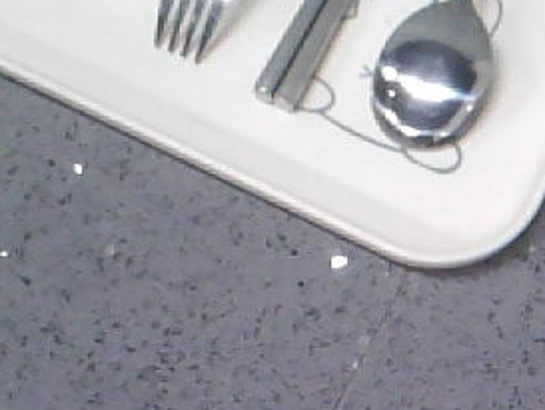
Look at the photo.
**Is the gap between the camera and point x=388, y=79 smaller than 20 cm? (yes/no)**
No.

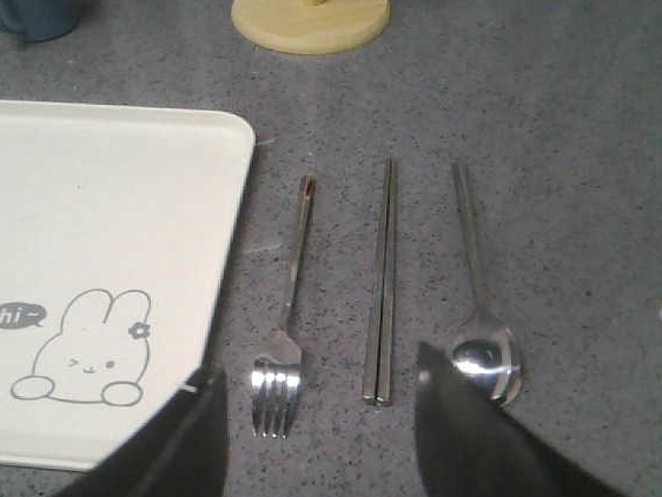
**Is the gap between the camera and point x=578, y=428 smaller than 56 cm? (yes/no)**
Yes.

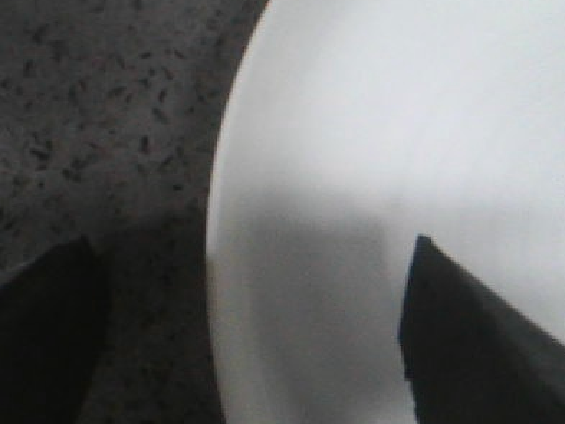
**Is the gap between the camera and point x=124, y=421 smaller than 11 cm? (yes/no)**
No.

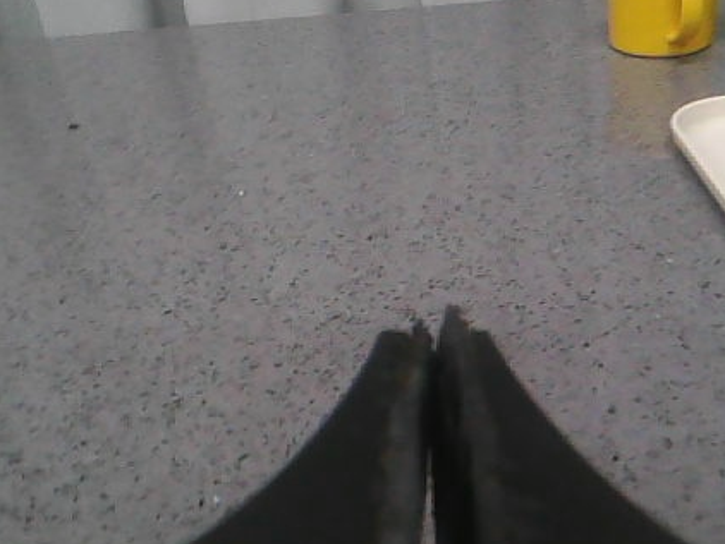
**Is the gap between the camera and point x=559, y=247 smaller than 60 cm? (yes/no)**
Yes.

